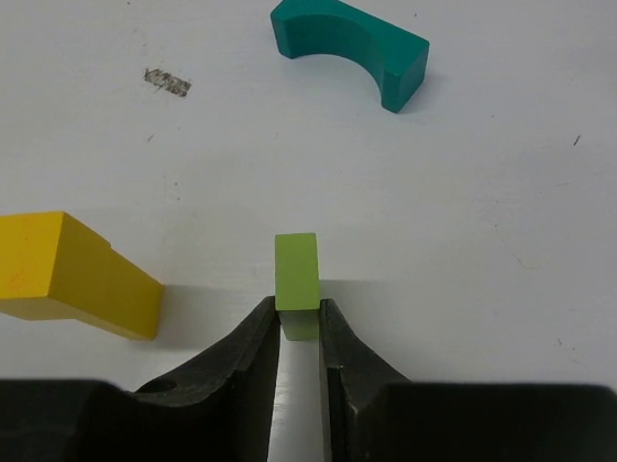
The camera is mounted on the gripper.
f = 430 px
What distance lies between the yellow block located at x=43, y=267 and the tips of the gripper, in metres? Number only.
0.077
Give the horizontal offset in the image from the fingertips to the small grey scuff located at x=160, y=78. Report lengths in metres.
0.079 to the left
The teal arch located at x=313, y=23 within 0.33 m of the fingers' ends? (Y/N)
Y
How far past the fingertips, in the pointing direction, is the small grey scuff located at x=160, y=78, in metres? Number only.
0.140
